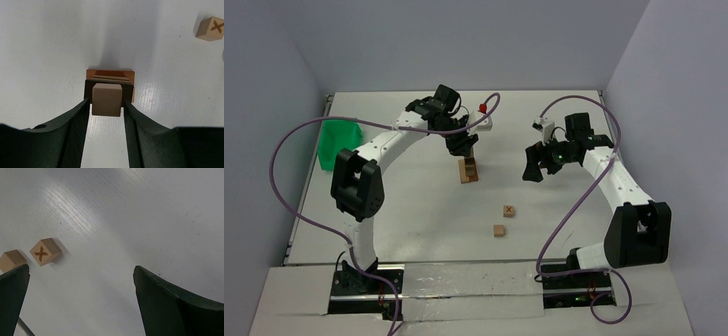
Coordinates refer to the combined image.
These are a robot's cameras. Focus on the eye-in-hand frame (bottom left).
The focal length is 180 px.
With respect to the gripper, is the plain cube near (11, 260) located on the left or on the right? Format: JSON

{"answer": "left"}

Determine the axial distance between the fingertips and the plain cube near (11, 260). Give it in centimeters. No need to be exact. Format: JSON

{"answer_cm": 9}

